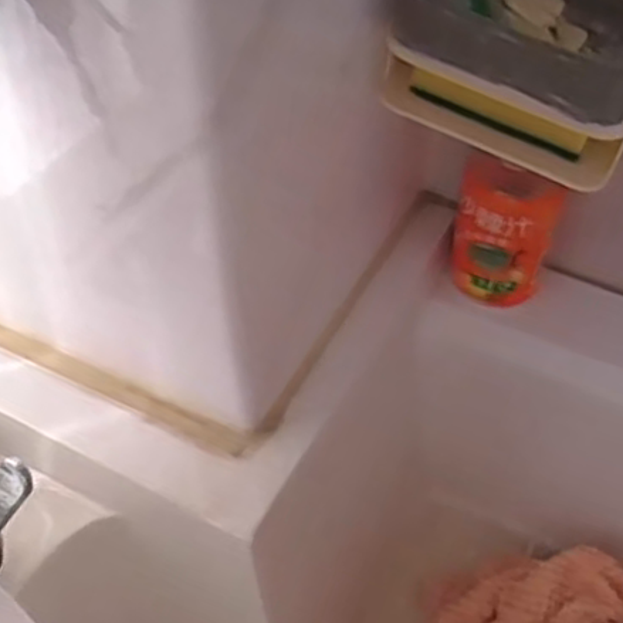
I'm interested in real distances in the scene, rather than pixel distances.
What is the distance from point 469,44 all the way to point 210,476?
10.32 inches

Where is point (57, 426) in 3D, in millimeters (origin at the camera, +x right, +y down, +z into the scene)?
(-140, 63, 499)

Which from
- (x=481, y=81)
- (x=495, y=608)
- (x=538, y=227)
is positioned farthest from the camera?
(x=495, y=608)

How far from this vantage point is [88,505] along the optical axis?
507mm

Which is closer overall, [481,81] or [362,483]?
[481,81]

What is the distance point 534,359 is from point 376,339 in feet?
0.40

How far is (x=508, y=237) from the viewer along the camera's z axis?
51.5cm

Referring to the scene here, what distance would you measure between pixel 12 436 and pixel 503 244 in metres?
0.31

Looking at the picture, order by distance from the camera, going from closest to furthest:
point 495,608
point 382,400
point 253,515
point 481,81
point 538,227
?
point 481,81 → point 253,515 → point 538,227 → point 495,608 → point 382,400

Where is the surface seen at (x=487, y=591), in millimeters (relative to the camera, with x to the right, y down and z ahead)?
(123, 193, 608)

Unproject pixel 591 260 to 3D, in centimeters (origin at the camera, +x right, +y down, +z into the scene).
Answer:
(18.9, -3.4, 56.7)

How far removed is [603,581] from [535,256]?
21.5cm

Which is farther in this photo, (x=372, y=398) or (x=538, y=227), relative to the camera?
(x=372, y=398)

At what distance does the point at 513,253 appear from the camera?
52.5cm

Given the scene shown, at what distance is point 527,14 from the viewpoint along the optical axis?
1.394 feet

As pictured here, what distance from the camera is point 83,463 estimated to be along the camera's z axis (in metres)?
0.50

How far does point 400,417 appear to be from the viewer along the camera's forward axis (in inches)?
26.45

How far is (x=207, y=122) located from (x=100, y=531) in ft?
0.89

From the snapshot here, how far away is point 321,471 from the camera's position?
0.69 meters

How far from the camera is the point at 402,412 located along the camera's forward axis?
2.196ft

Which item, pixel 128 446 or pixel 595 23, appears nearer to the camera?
pixel 595 23

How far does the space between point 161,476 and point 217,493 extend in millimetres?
33

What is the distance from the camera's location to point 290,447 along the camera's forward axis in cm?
47.8
